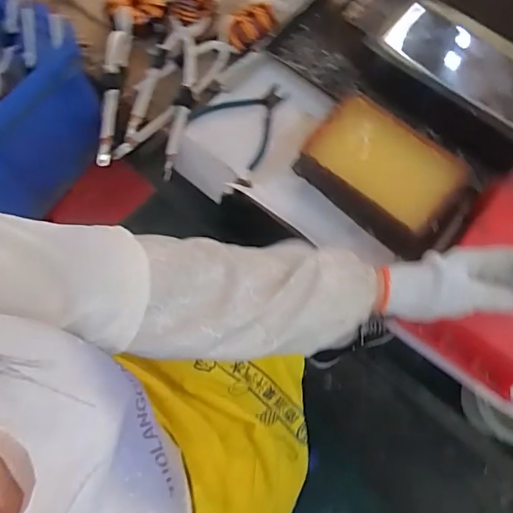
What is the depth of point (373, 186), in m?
0.628
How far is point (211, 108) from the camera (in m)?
0.712
